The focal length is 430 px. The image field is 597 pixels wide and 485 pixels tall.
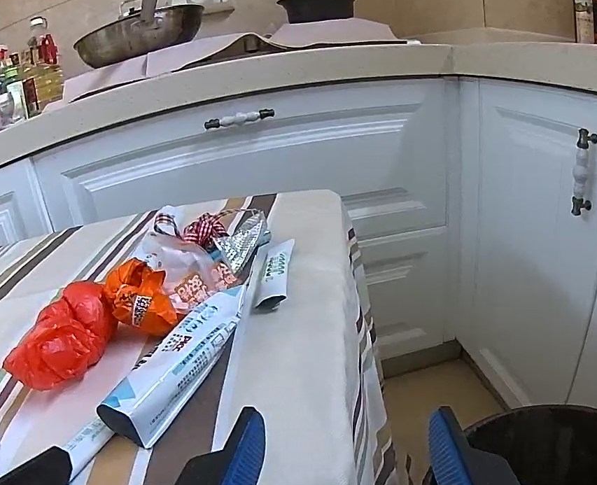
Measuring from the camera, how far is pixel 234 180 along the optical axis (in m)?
0.767

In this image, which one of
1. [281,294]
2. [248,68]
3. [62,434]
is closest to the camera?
[62,434]

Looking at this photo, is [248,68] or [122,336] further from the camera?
[248,68]

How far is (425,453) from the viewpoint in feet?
2.623

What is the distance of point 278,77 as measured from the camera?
69.7 cm

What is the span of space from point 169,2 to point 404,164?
0.802 meters

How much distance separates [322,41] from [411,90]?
0.626 ft

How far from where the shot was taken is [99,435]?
18.0cm

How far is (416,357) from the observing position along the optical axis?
1.014 meters

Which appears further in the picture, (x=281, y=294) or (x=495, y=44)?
(x=495, y=44)

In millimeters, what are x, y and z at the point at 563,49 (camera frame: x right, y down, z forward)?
(323, -264, 438)

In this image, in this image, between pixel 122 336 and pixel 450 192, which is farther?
pixel 450 192

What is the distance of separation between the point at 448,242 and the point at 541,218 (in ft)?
0.996

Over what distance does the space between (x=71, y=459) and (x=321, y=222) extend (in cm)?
30.2

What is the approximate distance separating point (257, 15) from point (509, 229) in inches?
36.66

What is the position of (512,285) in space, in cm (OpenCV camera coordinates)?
(38.8, 6.9, 71.6)

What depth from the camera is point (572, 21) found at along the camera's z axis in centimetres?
79.0

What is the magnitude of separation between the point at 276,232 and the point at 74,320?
209 millimetres

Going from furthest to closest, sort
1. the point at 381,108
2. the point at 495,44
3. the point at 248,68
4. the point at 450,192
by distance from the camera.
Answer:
the point at 450,192 > the point at 381,108 > the point at 248,68 > the point at 495,44

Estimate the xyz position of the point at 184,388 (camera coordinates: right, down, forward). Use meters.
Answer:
(-0.057, 0.069, 0.197)

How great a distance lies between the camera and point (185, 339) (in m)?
0.213

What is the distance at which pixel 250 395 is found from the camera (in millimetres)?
201

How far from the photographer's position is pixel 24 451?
178 mm
